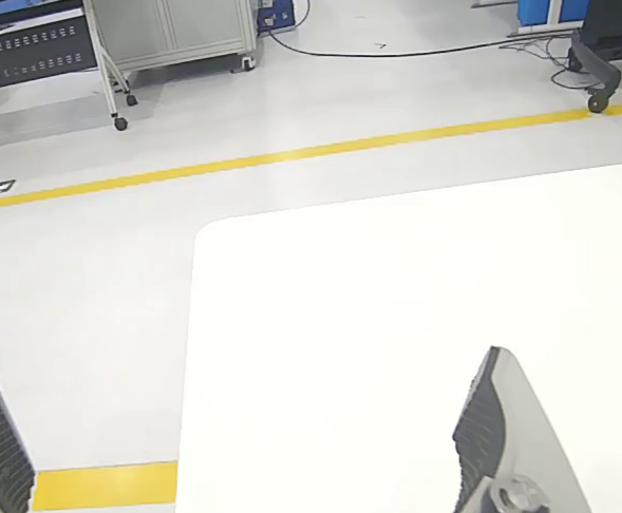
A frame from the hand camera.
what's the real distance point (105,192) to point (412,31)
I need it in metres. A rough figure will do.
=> 2.22 m
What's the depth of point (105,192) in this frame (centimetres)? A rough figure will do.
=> 207 cm
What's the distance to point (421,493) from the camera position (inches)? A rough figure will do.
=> 11 in
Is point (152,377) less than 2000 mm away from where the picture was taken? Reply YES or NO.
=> YES
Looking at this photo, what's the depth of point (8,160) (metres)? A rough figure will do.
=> 2.45 m
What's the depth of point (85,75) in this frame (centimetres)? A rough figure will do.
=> 338 cm
